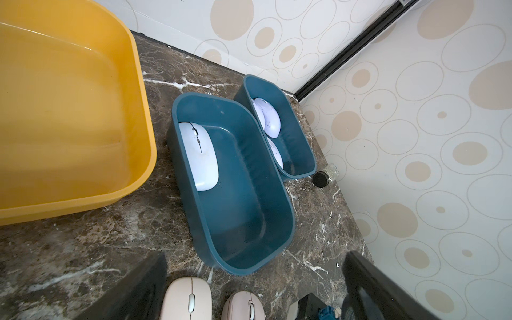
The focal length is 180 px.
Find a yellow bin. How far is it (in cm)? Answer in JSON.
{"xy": [79, 148], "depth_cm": 20.2}
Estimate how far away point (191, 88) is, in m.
0.361
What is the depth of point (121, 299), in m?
0.065
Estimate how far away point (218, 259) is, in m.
0.189
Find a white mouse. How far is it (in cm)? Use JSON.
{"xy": [200, 150], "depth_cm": 27.6}
